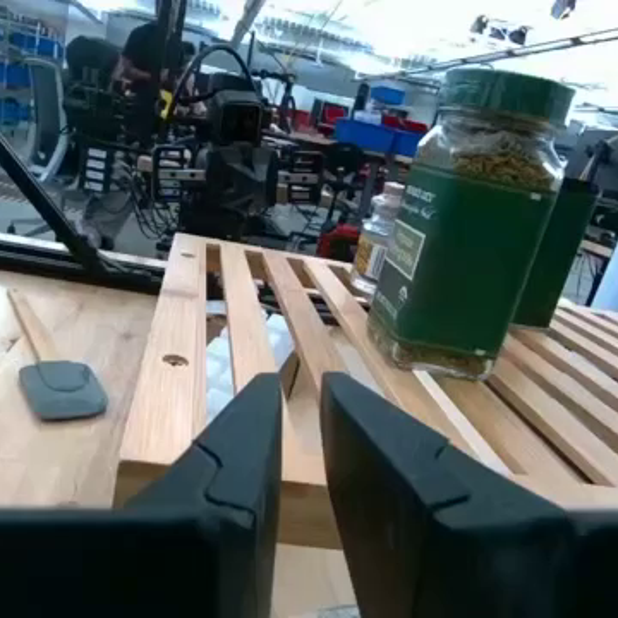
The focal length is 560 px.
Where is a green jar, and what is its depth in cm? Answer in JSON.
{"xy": [484, 177], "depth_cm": 18.8}
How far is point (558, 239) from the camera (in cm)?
28.9
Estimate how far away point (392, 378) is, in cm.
19.8
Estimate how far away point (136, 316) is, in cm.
63.9
